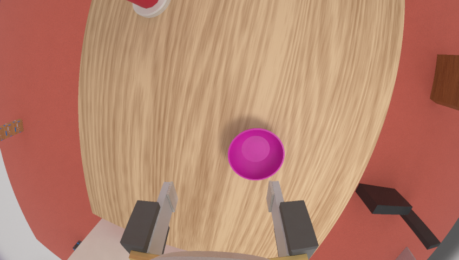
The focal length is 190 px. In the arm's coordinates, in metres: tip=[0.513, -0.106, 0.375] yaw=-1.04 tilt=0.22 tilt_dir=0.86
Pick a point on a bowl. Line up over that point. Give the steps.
Bowl: at (256, 154)
Going straight down, the gripper lands at: (237, 113)
Gap right in the image: about 0.040 m
Gap up in the image: about -0.091 m
Image right, in the arm's axes = (cos(yaw), sin(yaw)) = (cos(-1.04), sin(-1.04)) = (0.506, -0.862)
Image up, in the arm's axes = (-sin(yaw), cos(yaw)) = (0.862, 0.506)
Move = gap right * image right + gap up * image up = 0.040 * (0.506, -0.862) + (-0.091) * (0.862, 0.506) = (-0.058, -0.081) m
Target = tip + move = (0.513, -0.106) + (-0.058, -0.081) = (0.455, -0.187) m
Distance to move = sqrt((-0.058)^2 + (-0.081)^2) = 0.100 m
Lined up before moving (within 0.02 m)? 0.100 >= 0.02, so no
